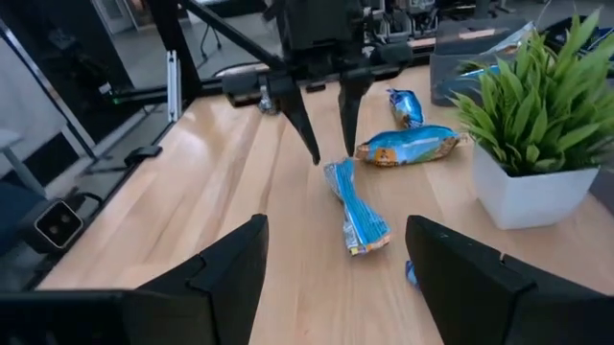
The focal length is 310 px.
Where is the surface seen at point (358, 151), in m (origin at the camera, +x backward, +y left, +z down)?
(-0.383, -0.061, -0.028)

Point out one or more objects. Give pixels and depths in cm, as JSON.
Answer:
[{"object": "orange-and-blue bar", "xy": [408, 145], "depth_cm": 38.0}]

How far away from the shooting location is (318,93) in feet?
2.014

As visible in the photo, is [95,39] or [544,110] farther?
[95,39]

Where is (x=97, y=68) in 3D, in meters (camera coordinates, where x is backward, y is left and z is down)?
(-0.692, 0.473, -0.238)

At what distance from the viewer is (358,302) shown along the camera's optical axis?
0.821ft

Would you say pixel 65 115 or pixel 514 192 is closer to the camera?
pixel 514 192

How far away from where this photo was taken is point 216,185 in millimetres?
415

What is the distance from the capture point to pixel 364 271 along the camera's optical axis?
0.272m

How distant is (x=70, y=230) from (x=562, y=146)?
0.486 meters

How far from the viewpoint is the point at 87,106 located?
0.728 m

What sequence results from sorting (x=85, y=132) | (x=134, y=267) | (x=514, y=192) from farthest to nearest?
(x=85, y=132), (x=134, y=267), (x=514, y=192)

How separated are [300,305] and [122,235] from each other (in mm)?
241

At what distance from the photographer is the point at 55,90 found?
2.192 m

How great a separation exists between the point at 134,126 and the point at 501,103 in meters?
3.121

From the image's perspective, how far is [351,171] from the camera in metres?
0.347

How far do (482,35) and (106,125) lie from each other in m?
2.970

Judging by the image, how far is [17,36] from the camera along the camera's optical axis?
2.051 meters
